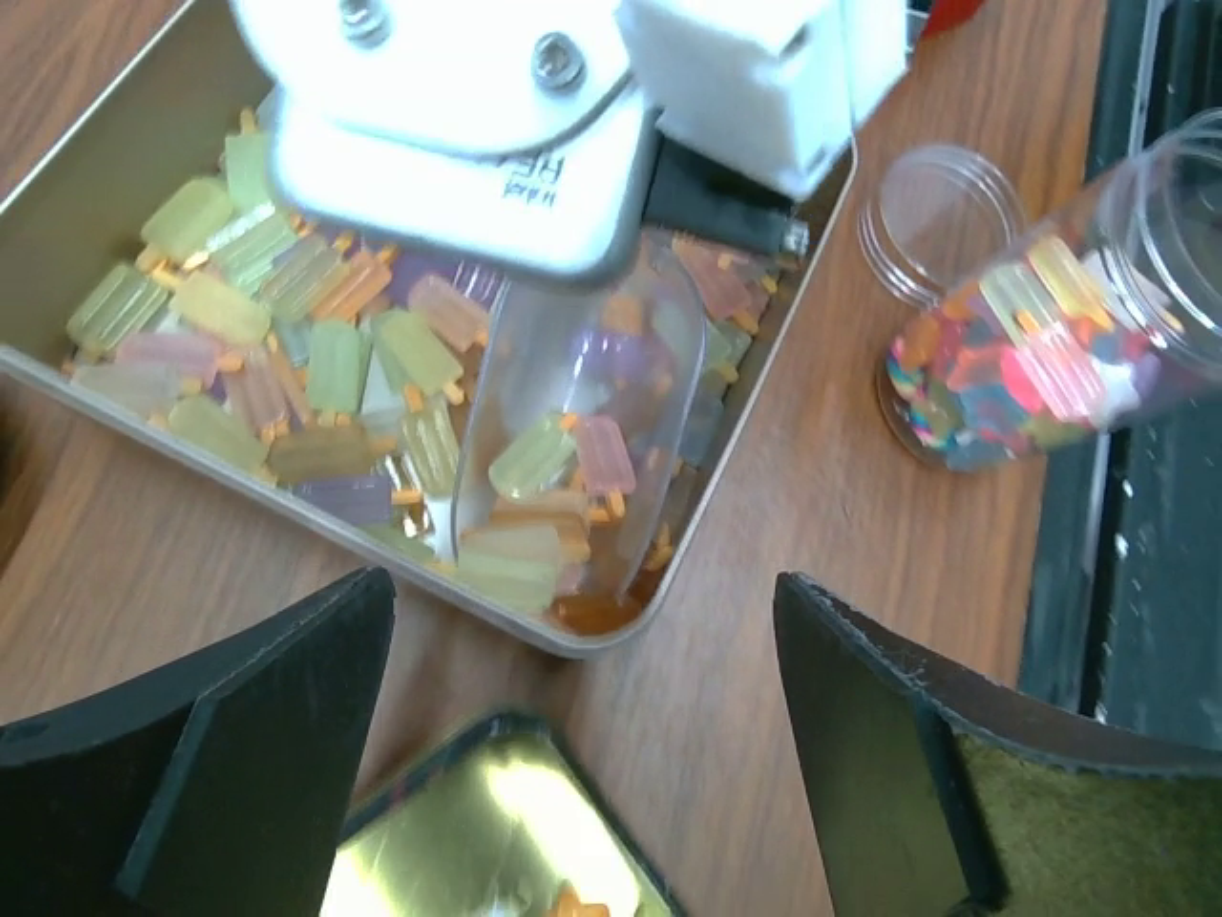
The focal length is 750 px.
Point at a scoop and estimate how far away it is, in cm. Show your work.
Location: (548, 367)
Edge pixels: (479, 377), (681, 435)
Apparent span = sqrt((681 - 479)**2 + (435 - 377)**2) = 210 px
Real span ~ 6.7 cm
Distance = focal length * real span / apparent span = 750 * 6.7 / 210 = 23.9 cm
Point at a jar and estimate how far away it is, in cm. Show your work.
Location: (1083, 333)
Edge pixels: (1031, 227), (1146, 415)
Apparent span = sqrt((1146 - 1031)**2 + (415 - 227)**2) = 220 px
Real span ~ 6.3 cm
Distance = focal length * real span / apparent span = 750 * 6.3 / 220 = 21.5 cm
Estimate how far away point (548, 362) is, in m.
0.247
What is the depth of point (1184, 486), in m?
0.291
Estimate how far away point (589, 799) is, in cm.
18.2
